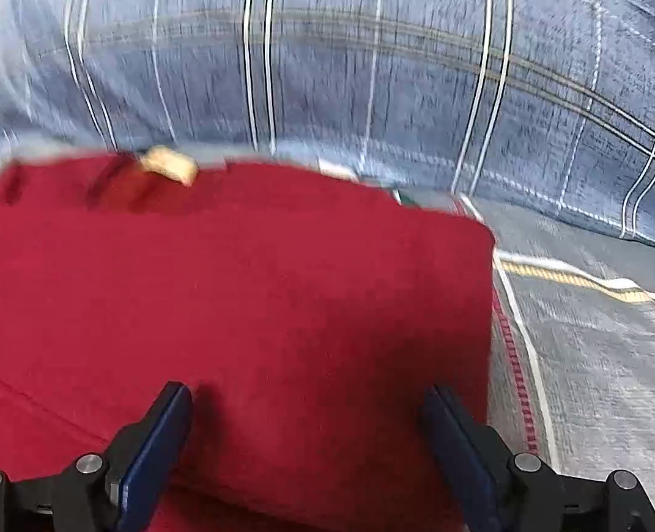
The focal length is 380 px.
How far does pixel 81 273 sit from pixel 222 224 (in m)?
0.07

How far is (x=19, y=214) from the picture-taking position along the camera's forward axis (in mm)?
189

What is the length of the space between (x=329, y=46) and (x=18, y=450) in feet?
0.87

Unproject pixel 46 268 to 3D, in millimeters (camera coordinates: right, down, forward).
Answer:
(-146, 0, 157)

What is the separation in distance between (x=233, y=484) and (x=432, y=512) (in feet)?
0.21

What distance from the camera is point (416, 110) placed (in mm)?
220

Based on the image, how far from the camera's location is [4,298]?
14.3cm

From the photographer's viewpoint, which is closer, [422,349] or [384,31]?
[422,349]

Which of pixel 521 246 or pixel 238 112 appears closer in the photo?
pixel 521 246

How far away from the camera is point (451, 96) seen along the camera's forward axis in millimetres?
210

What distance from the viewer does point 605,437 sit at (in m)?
0.12

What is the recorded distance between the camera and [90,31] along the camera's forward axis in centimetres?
19.9

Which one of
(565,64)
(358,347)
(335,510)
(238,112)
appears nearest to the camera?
(335,510)

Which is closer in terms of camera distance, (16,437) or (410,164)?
(16,437)

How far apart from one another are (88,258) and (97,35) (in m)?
0.18

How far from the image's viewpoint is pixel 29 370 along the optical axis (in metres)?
0.12

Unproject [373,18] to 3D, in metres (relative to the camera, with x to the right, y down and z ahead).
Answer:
(0.030, -0.149, 0.191)

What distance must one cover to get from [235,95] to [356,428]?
21.8 centimetres

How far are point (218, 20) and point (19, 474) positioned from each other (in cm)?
26.9

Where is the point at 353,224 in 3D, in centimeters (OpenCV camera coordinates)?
(1.2, -1.9, 17.5)

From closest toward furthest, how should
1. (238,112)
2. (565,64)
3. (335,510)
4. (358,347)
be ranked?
(335,510), (358,347), (565,64), (238,112)

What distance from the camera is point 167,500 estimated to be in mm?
98

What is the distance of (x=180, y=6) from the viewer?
7.62 inches
